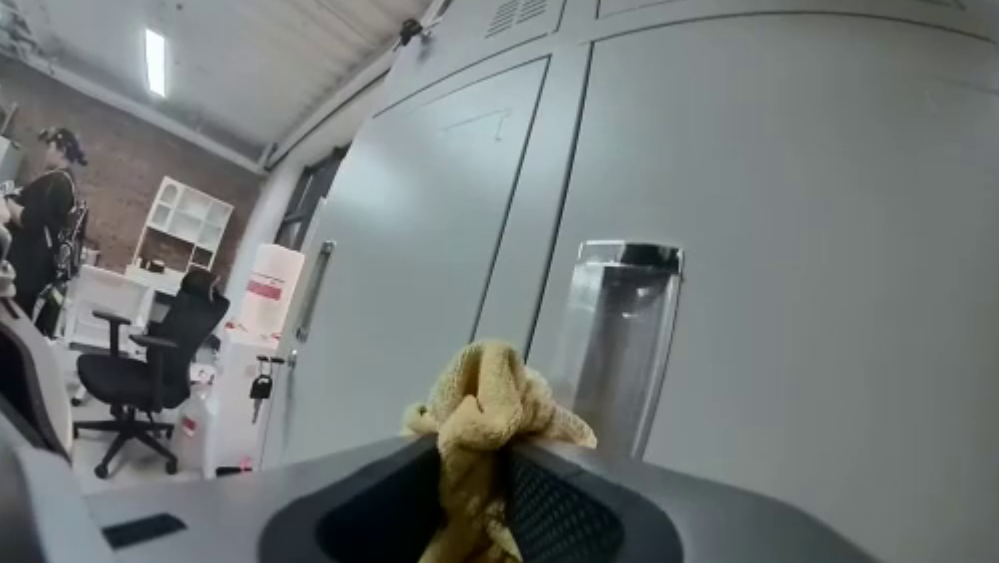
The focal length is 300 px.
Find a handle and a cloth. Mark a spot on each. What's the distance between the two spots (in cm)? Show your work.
Handle: at (621, 341), depth ≈ 10.8 cm
Cloth: at (477, 473), depth ≈ 10.4 cm
Difference in the image plane ≈ 7.4 cm
Depth difference = 10.8 - 10.4 = 0.4 cm
Total distance = sqrt(difference in the image plane^2 + depth difference^2) = sqrt(7.4^2 + 0.4^2) = 7.4 cm
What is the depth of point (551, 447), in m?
0.098
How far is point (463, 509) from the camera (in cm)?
10.2
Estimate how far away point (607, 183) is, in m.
0.129
